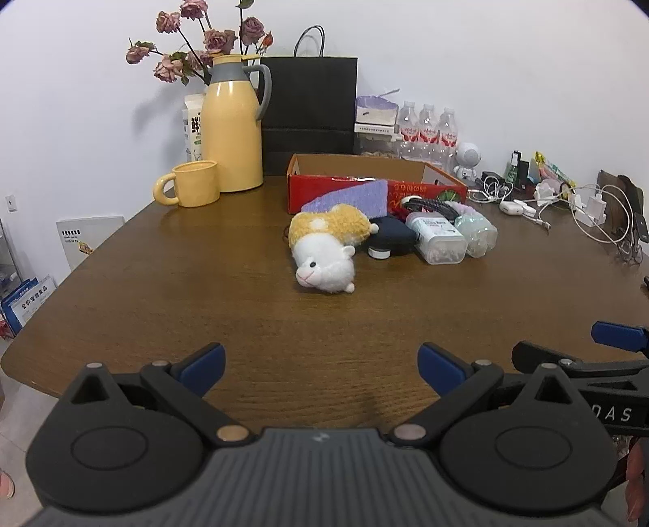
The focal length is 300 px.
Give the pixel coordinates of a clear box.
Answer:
(439, 239)

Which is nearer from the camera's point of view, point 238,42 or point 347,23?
point 238,42

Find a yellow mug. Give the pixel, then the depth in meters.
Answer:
(190,185), 0.526 meters

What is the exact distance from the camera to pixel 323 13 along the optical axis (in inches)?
24.30

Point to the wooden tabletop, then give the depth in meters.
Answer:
(202, 292), 0.322 meters

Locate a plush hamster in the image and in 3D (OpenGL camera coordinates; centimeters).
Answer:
[328, 247], at (0.6, 2.5, -32.1)

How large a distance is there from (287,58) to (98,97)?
0.68 m

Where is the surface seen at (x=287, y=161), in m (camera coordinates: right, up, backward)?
(-0.093, 0.285, -0.748)

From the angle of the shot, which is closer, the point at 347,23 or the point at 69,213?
the point at 347,23

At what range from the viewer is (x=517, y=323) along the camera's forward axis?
29.0cm

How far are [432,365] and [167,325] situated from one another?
254 millimetres

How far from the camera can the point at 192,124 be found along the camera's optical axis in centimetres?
62.7

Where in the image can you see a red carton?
(365,178)

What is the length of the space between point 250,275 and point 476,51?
3.023 ft

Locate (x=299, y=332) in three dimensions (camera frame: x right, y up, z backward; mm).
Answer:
(-22, -57, -276)

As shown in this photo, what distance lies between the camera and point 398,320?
294 mm

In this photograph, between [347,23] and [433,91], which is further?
[433,91]

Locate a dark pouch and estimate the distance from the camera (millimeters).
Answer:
(391, 239), 384 millimeters

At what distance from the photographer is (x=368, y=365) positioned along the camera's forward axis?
244mm

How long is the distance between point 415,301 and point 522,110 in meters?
0.90

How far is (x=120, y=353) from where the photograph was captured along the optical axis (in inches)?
9.18

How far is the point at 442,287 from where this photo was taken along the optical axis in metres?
0.35

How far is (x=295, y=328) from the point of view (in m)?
0.28
